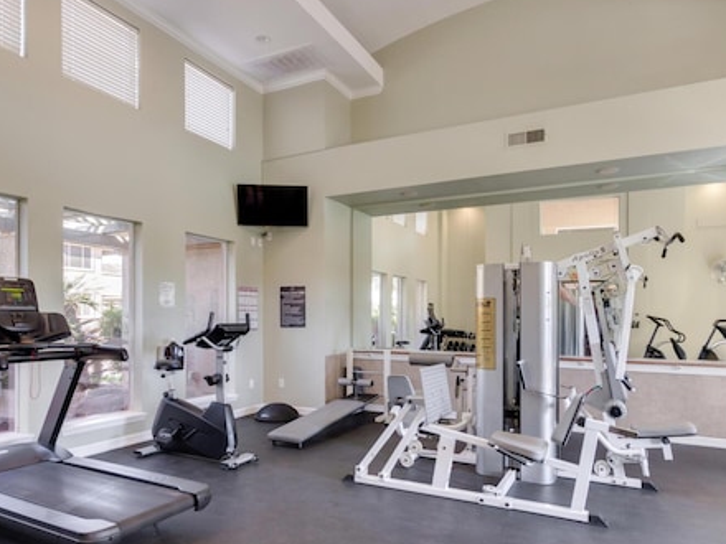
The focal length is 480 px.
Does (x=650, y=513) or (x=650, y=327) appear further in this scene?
(x=650, y=327)

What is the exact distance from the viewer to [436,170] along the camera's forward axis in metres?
6.19

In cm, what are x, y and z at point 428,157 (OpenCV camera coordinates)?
(82, -144, 625)

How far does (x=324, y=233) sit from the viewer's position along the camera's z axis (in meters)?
6.91

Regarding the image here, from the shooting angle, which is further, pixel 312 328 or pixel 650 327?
pixel 650 327

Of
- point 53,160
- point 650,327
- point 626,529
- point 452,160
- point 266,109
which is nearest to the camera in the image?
point 626,529

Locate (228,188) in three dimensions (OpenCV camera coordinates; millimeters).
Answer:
(-1887, -1147, 6754)

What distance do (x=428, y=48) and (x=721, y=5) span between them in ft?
11.6

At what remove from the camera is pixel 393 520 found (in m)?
3.25

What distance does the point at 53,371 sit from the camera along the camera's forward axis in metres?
4.51

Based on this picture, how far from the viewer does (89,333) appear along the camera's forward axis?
16.3 feet

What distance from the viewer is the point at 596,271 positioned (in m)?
4.23

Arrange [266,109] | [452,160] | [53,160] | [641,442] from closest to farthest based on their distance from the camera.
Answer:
[641,442], [53,160], [452,160], [266,109]

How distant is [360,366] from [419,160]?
3085 mm

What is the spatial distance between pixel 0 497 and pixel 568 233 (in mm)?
10427

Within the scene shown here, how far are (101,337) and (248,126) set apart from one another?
3.70 metres

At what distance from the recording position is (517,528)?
10.3 feet

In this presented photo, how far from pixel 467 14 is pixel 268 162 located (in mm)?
3596

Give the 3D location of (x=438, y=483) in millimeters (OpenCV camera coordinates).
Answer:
(593, 1691, 3741)

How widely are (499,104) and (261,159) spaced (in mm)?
3523

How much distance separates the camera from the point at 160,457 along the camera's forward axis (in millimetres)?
4686

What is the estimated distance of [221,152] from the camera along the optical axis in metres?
6.68

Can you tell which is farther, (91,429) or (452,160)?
(452,160)
